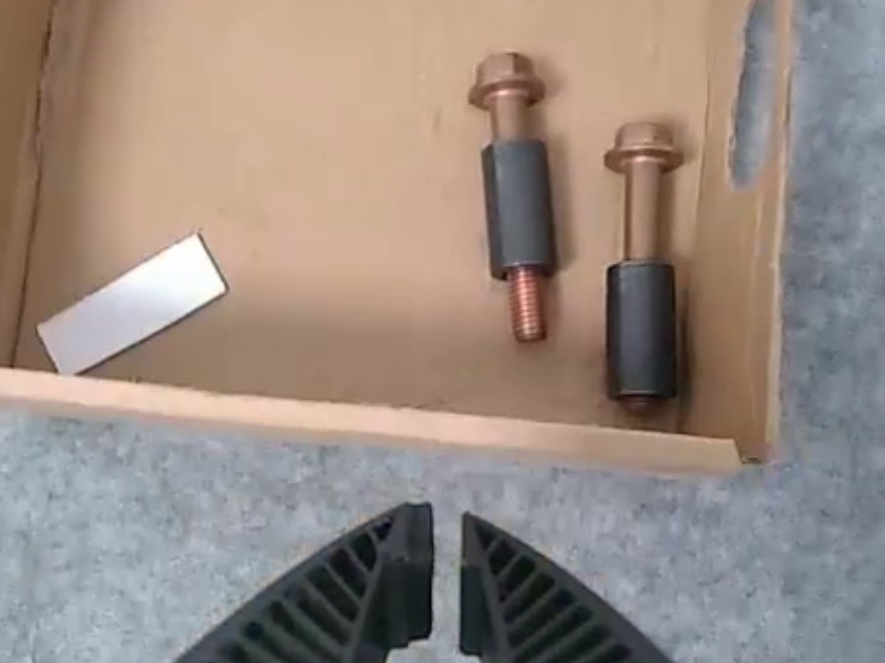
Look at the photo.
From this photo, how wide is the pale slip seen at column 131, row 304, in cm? It measures about 1.8 centimeters.
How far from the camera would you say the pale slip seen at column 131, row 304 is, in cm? Roughly 24.1 centimeters from the viewpoint.
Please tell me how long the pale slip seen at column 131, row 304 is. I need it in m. About 0.051 meters.
